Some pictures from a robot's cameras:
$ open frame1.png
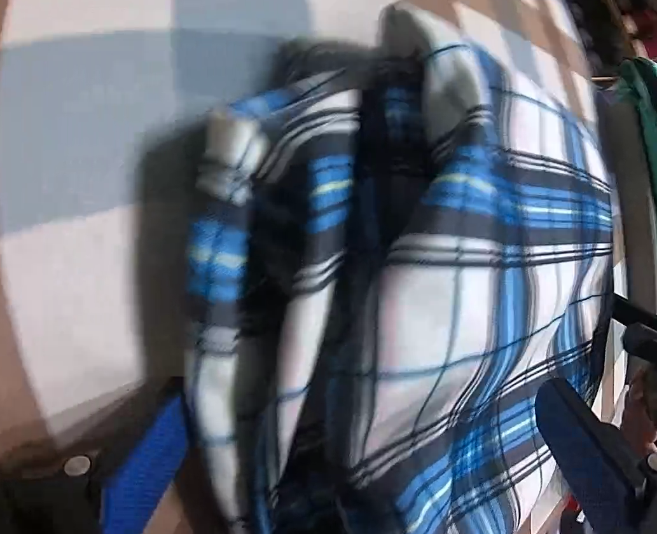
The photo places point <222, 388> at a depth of 8 centimeters.
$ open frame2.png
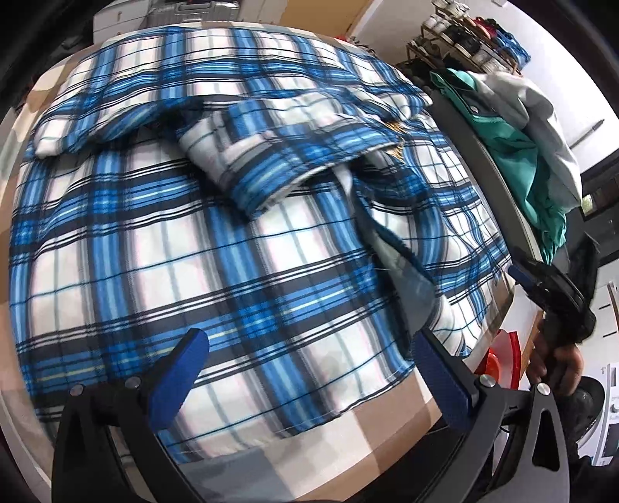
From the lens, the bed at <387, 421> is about 14 centimeters away.
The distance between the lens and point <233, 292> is 13 centimeters.
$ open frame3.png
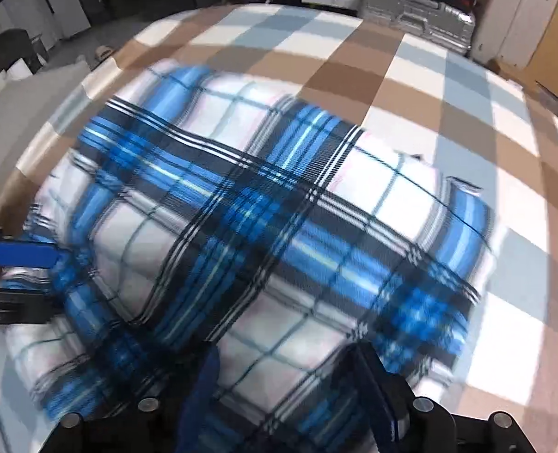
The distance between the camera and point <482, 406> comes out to 12 centimeters.
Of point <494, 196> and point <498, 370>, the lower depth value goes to point <498, 370>.
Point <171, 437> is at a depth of 6 centimeters.
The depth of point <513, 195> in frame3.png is 18 centimeters.
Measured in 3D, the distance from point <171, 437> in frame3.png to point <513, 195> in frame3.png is 27 centimeters.
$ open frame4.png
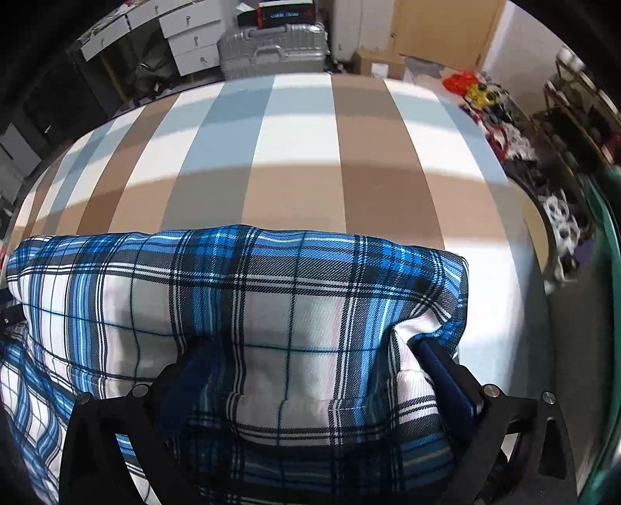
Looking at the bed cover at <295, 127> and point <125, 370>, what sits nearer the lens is point <125, 370>.
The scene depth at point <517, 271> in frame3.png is 15 centimeters.
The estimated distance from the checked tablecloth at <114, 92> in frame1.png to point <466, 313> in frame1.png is 10 centimeters.
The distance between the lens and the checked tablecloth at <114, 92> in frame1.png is 8 centimeters.
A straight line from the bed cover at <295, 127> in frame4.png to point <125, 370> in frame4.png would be 21 centimeters long.
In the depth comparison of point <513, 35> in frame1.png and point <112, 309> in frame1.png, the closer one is point <112, 309> in frame1.png.
